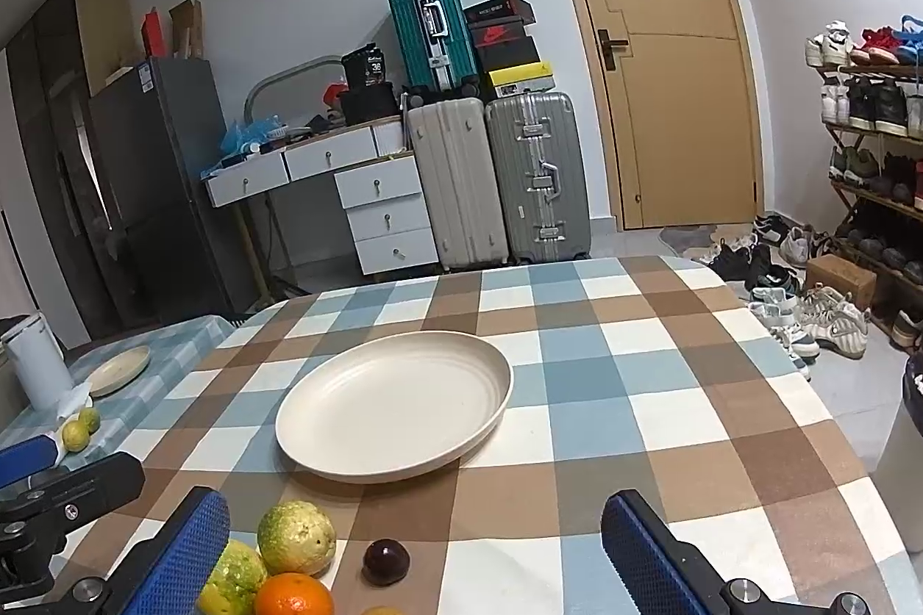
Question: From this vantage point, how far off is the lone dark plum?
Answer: 23.3 centimeters.

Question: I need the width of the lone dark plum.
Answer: 2.6 centimeters.

